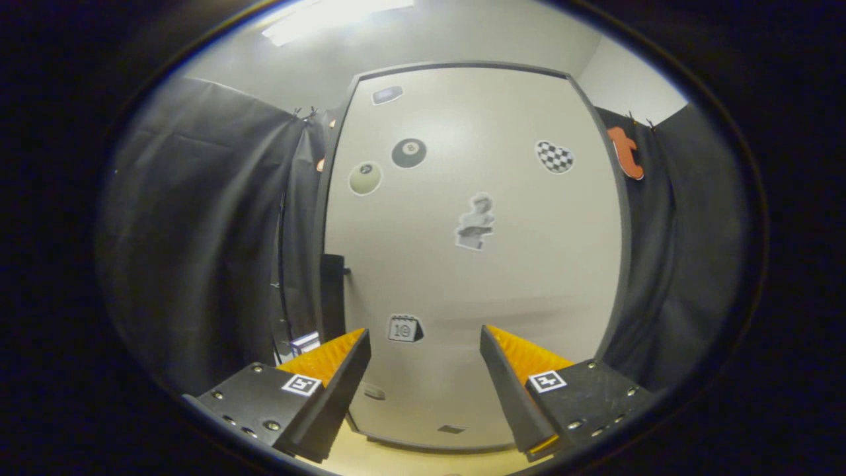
* **the bust sticker at (x=476, y=222) depth value (centimetres):** 21.6
* **the billiard-ball sticker at (x=408, y=153) camera distance (centimetres):** 24.3
* **the bust sticker at (x=476, y=222) measured width (centimetres):** 3.6
